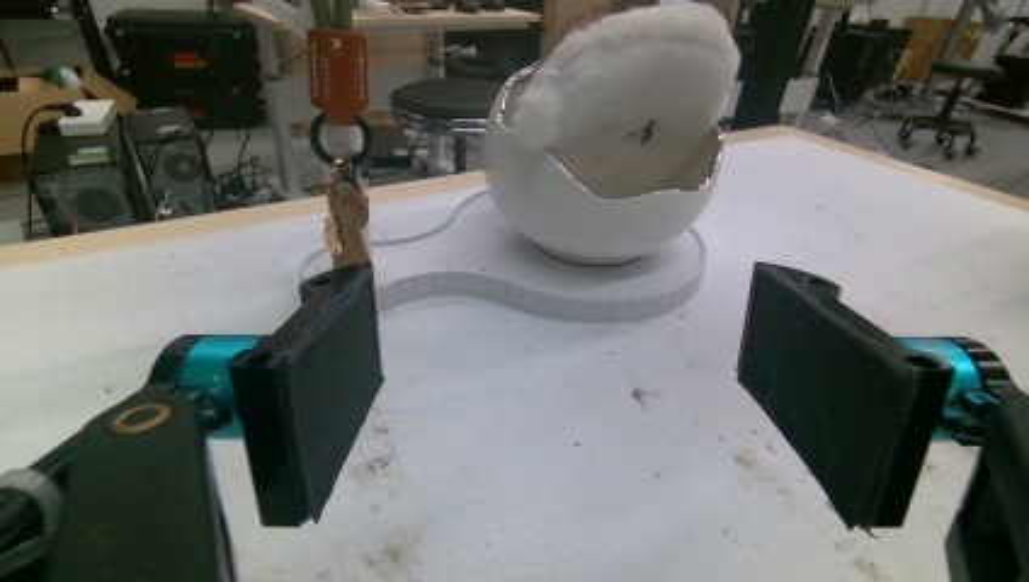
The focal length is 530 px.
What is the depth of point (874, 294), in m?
0.337
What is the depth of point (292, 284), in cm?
30.0
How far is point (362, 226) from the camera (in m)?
0.271
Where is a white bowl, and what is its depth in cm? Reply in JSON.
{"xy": [595, 229], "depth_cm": 27.4}
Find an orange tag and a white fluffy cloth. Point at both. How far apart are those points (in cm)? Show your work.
Orange tag: pixel (338, 47), depth: about 21.7 cm
White fluffy cloth: pixel (622, 100), depth: about 25.7 cm
Gap in the image plane: about 12.6 cm
Depth gap = 25.7 - 21.7 = 4.0 cm
Straight-line distance = sqrt(gap in the image plane^2 + depth gap^2) = sqrt(12.6^2 + 4.0^2) = 13.2 cm
